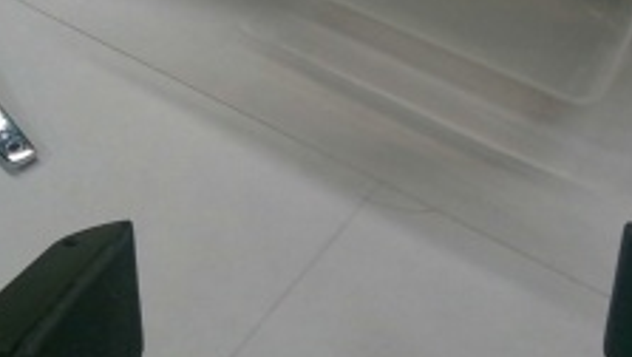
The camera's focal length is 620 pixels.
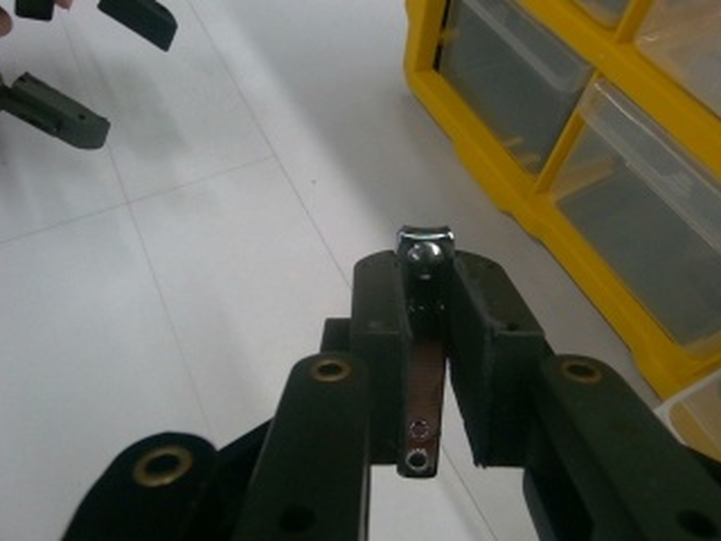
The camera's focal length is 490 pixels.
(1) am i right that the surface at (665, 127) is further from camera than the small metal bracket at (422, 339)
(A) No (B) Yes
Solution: (B)
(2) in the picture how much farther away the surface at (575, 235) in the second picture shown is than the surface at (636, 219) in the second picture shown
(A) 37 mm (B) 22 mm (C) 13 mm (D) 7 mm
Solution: (A)
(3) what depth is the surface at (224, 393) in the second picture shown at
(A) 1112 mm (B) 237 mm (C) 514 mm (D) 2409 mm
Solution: (B)
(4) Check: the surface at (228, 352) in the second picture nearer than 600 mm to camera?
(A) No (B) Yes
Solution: (B)
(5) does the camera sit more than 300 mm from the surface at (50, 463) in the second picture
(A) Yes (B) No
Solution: (B)
